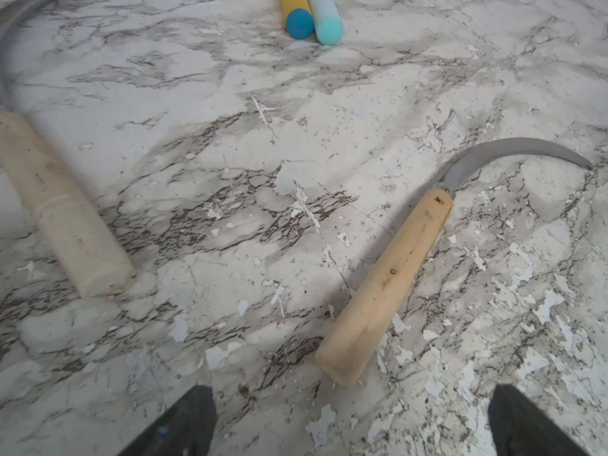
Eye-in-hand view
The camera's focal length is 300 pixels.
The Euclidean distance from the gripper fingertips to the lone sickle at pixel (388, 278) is 7 centimeters.
